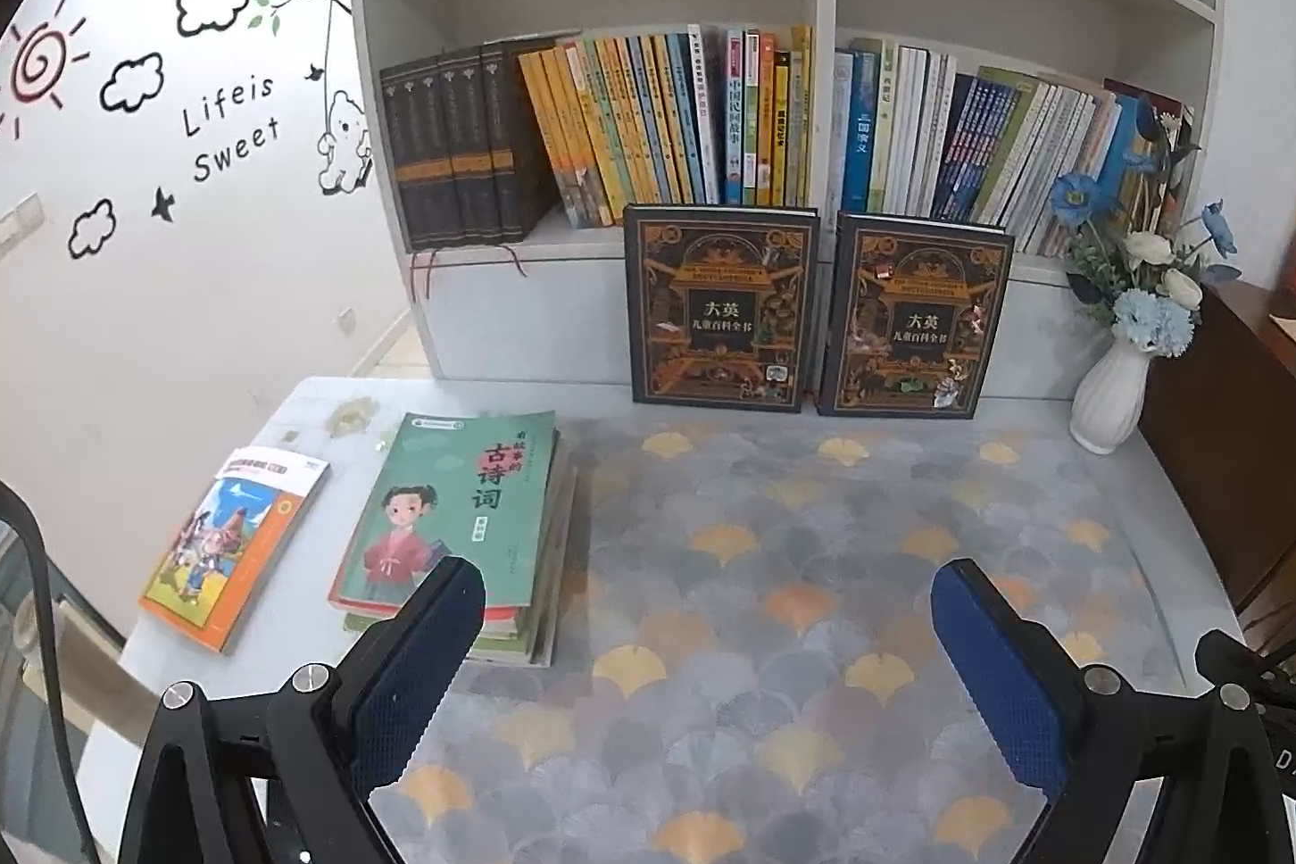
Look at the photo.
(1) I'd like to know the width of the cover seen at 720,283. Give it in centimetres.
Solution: 19.3 cm
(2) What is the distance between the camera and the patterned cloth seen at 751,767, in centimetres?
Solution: 32.2 cm
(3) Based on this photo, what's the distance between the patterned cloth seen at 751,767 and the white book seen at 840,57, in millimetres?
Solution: 629 mm
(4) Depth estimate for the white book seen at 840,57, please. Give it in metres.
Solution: 0.463 m
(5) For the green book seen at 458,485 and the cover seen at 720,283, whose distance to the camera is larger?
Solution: The cover
